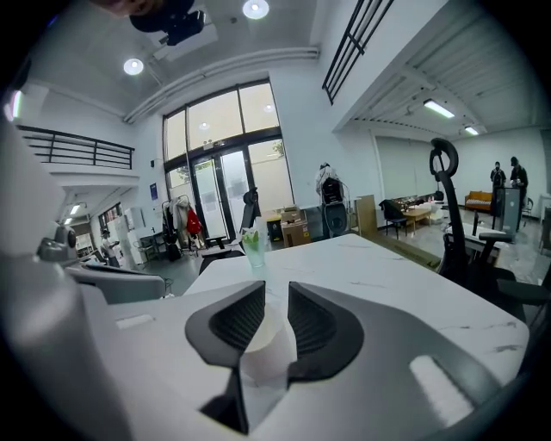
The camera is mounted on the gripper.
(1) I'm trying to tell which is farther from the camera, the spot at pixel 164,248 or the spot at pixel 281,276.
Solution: The spot at pixel 164,248
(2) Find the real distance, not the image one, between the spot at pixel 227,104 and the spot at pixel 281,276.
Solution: 423 centimetres
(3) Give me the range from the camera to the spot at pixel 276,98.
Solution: 245 centimetres
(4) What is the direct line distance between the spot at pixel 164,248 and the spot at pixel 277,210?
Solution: 329 centimetres
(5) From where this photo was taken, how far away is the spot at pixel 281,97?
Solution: 243 centimetres
